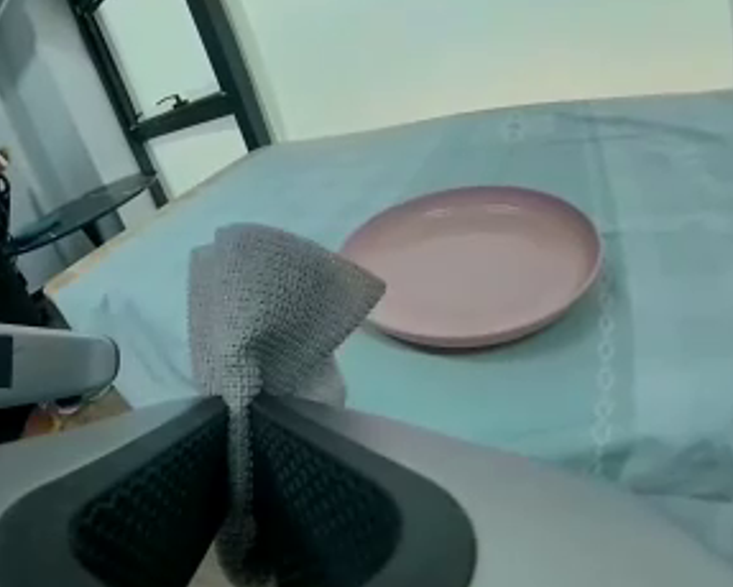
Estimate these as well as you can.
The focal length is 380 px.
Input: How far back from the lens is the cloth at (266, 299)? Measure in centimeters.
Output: 11.5 cm
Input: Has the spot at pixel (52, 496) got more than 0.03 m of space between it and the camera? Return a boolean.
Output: true
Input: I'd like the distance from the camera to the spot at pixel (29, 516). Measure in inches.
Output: 1.7 in
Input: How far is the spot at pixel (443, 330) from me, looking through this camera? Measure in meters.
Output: 0.329 m
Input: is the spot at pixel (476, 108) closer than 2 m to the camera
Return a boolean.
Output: true
